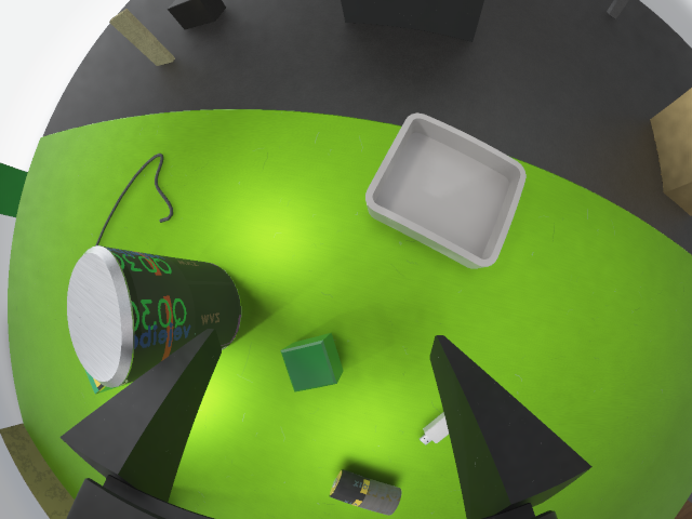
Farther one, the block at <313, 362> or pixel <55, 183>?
Pixel <55, 183>.
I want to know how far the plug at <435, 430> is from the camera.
About 16 centimeters.
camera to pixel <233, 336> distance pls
About 18 centimeters.
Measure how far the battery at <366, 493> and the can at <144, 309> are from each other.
About 19 centimeters.
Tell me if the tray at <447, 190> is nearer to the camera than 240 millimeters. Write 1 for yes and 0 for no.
1
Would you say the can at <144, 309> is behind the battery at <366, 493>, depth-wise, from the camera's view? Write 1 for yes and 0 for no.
0
